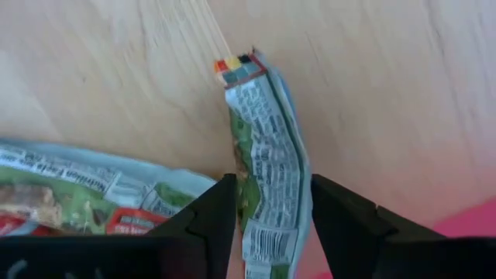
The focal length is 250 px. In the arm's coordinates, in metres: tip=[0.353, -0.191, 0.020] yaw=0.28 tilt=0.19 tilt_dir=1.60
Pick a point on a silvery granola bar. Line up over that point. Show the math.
Silvery granola bar: at (267, 156)
Going straight down, the gripper lands at: (273, 183)
Gap right in the image ≈ -0.003 m
Gap up in the image ≈ 0.013 m
Image right, in the arm's axes = (cos(yaw), sin(yaw)) = (cos(0.28), sin(0.28)) = (0.961, 0.276)
Image up, in the arm's axes = (-sin(yaw), cos(yaw)) = (-0.276, 0.961)
Move = gap right * image right + gap up * image up = -0.003 * (0.961, 0.276) + 0.013 * (-0.276, 0.961) = (-0.006, 0.012) m
Target = tip + move = (0.353, -0.191) + (-0.006, 0.012) = (0.347, -0.179) m
Length of the move = sqrt((-0.006)^2 + 0.012^2) = 0.013 m
Lined up before the move (within 0.02 m)? 0.013 < 0.02, so yes
